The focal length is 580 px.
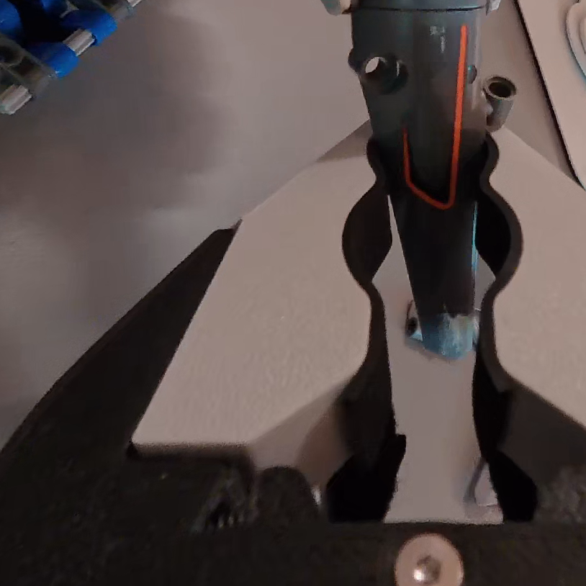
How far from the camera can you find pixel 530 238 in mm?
86

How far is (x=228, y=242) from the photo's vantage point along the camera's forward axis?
96 millimetres

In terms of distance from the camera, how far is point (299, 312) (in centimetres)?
8.3

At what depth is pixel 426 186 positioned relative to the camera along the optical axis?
0.112m

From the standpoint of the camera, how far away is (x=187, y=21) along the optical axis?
202 millimetres

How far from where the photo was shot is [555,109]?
1.008ft

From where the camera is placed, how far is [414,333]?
220 millimetres

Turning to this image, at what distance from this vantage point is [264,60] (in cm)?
21.5
